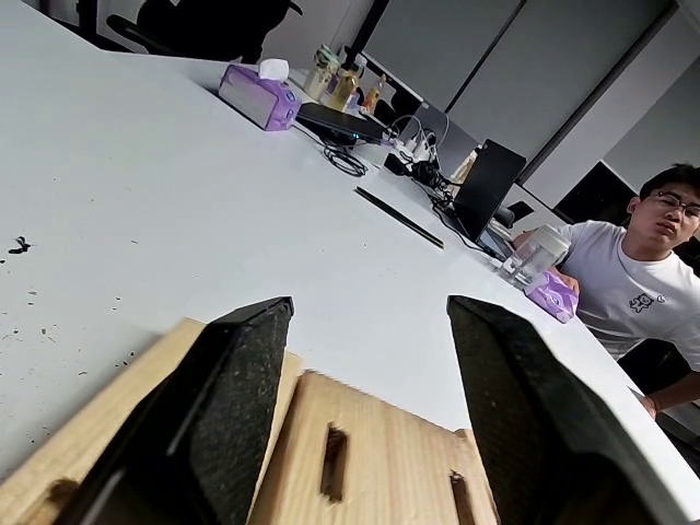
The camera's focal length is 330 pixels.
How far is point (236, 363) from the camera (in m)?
0.065
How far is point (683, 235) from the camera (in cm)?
92.0
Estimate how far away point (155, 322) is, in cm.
18.4
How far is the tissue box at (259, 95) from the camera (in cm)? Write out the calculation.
Actual size: about 6.4 cm
Opposite edges: (250, 119), (266, 80)
Size in pixels = sqrt((266 - 250)^2 + (119 - 80)^2) = 42 px
Depth = focal length * actual size / size in pixels = 330 * 6.4 / 42 = 50.3 cm
